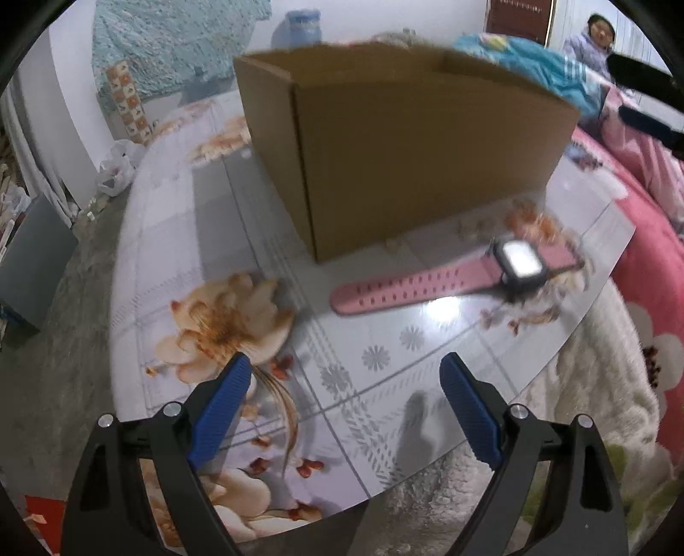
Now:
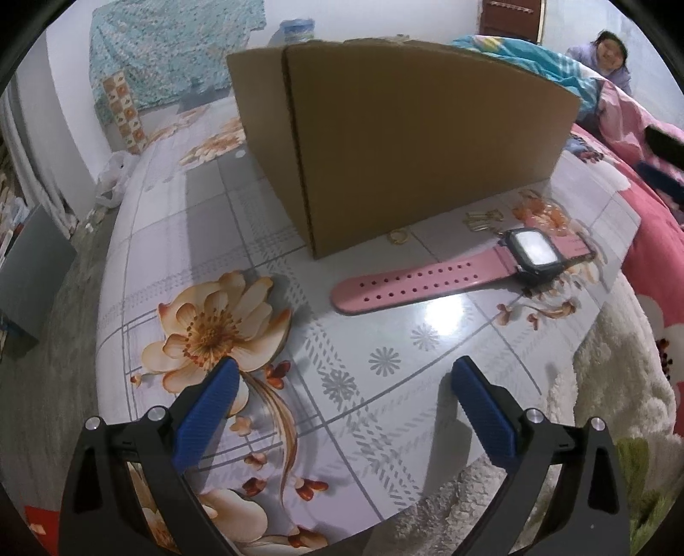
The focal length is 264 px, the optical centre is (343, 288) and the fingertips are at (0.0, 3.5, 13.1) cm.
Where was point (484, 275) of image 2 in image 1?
[469, 283]
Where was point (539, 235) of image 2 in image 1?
[526, 245]
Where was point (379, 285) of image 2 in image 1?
[373, 289]
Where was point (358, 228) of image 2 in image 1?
[356, 236]
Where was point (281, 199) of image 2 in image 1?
[285, 205]
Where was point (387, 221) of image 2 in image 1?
[382, 229]
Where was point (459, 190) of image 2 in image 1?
[452, 200]
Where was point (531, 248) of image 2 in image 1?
[516, 258]
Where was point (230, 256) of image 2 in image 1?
[238, 257]
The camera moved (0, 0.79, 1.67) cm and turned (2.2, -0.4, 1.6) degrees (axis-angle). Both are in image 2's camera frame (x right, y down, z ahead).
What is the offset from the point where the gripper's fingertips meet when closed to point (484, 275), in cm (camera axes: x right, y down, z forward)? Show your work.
Match in image 1: (469, 283)
Lens distortion: significant, but it mostly cancels in the depth
Without the rotation = (469, 283) rotated by (-2.2, 0.4, -1.6) degrees = (471, 290)
Disparity in y = 290 - 275 = 15 px
Pixels from centre = 290 - 288 = 2 px
Depth = (focal length * move down - pixels from centre * move ahead) / disparity = (264 * 0.79 - 2 * 1.67) / 15 = (208.56 - 3.34) / 15 = 205.22 / 15 = 13.7 cm
Right of the camera: about 8.1 cm
Down from the camera: about -0.7 cm
Offset = (right, down, depth) - fingertips = (8.1, -0.7, 13.7) - (0.0, 3.5, 13.1) = (8.1, -4.2, 0.6) cm
Between the fingers? no
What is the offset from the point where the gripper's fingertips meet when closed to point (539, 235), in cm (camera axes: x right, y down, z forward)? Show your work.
Match in image 1: (526, 245)
Lens distortion: too large to triangulate
Depth by eye: about 14.7 cm
Right of the camera: about 13.9 cm
Down from the camera: about -3.8 cm
Offset = (right, down, depth) - fingertips = (13.9, -3.8, 14.7) - (0.0, 3.5, 13.1) = (13.9, -7.3, 1.6) cm
Between the fingers? no
